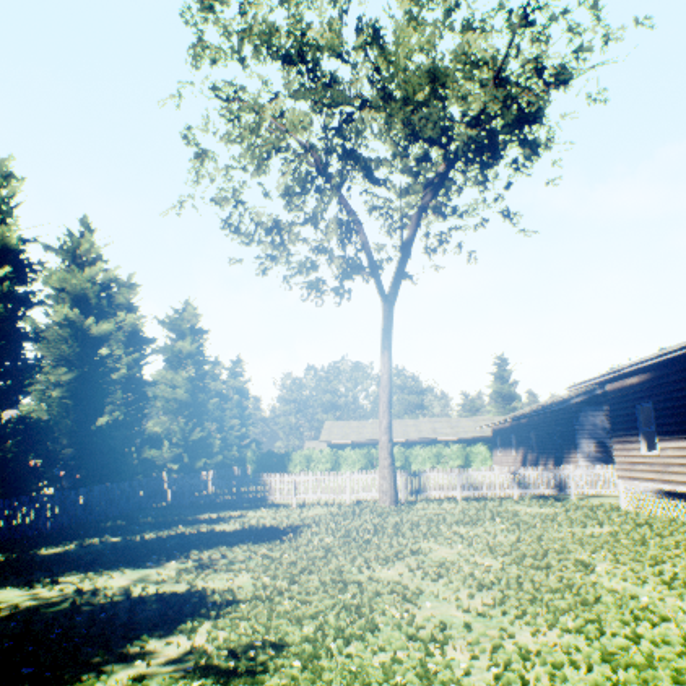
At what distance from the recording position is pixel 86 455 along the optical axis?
67.5ft

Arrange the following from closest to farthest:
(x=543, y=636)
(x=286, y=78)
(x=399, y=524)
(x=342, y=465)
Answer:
(x=543, y=636)
(x=399, y=524)
(x=286, y=78)
(x=342, y=465)

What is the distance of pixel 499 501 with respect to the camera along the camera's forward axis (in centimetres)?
2198

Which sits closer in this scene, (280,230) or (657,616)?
(657,616)

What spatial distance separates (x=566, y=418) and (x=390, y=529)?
17.6 metres

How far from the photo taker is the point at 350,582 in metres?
8.46

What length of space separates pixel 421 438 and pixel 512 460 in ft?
40.2

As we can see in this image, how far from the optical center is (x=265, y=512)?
20232 mm

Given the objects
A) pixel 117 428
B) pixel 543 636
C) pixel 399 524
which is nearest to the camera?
pixel 543 636

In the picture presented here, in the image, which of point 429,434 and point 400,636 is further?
point 429,434

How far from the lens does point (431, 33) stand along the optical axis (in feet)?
55.6

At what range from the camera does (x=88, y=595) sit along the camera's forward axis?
309 inches

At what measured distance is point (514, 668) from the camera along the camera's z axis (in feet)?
16.1

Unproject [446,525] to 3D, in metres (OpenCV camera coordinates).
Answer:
(2.95, 5.26, 14.65)

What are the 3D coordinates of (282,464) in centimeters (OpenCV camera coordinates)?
(-570, 1150, 4848)

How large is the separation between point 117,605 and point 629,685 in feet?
22.2

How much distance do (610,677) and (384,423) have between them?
17.2m

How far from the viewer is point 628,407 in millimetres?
17368

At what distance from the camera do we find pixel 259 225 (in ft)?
76.5

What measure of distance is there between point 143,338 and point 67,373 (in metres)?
8.64

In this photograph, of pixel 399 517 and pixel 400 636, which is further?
pixel 399 517

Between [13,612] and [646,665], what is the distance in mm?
8124

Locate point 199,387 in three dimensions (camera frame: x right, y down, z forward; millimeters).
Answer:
(-10320, 3318, 37380)
